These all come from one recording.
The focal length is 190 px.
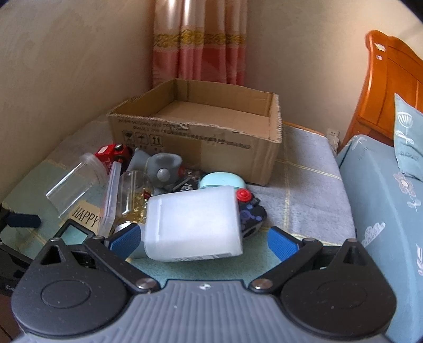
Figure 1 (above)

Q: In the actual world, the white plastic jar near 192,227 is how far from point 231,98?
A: 36.6 cm
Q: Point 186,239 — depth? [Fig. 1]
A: 16.1 cm
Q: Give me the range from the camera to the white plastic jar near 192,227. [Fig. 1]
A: 16.4 cm
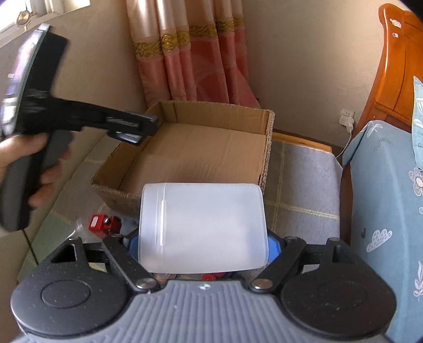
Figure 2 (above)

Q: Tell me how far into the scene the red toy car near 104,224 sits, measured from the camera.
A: 26.4 cm
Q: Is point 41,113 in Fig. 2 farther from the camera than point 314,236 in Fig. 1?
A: no
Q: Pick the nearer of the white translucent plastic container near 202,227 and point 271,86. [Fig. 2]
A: the white translucent plastic container near 202,227
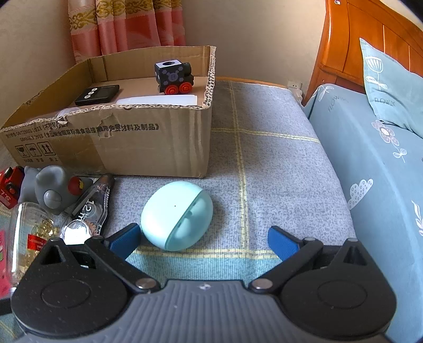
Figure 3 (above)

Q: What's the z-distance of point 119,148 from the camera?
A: 15.2 cm
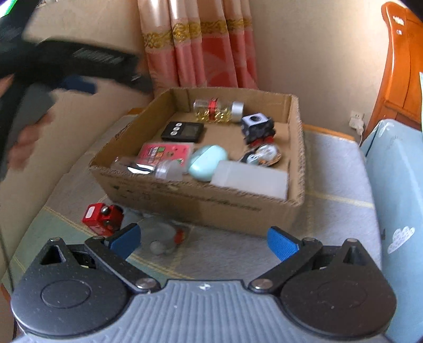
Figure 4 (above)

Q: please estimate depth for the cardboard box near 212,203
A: 19.0 cm
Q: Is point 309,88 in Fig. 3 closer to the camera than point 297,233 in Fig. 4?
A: no
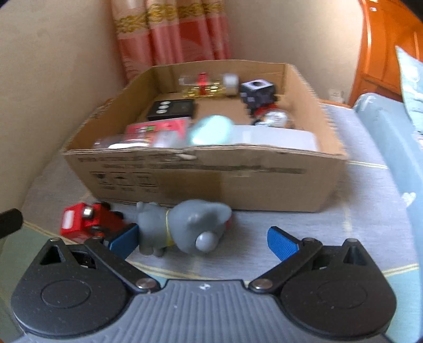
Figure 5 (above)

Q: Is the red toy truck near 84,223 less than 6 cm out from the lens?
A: no
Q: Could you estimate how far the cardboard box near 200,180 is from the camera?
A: 15.3 cm
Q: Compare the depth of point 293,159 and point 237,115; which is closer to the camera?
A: point 293,159
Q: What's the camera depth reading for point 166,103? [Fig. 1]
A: 43.4 cm
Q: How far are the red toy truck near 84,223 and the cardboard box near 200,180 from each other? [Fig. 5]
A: 10.4 cm
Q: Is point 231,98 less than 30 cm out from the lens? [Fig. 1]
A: no
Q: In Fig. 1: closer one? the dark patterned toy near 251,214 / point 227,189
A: point 227,189
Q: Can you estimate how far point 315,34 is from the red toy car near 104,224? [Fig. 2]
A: 107.4 cm
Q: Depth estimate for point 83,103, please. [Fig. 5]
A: 35.2 cm
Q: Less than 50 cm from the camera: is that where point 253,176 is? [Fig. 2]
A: yes
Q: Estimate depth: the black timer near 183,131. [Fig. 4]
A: 33.8 cm
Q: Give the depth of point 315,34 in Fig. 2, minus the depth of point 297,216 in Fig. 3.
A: 46.1 cm
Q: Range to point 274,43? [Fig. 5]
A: 74.7 cm
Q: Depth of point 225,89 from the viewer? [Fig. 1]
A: 42.5 cm
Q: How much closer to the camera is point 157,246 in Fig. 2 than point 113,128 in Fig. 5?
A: 13.0 cm
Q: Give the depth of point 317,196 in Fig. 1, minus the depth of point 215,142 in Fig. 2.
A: -13.1 cm
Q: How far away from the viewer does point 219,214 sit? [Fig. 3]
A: 16.2 cm
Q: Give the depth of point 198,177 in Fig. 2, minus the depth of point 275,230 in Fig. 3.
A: 21.9 cm
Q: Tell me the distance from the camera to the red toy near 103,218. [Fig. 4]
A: 20.5 cm
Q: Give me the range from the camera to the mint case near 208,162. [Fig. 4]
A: 25.4 cm
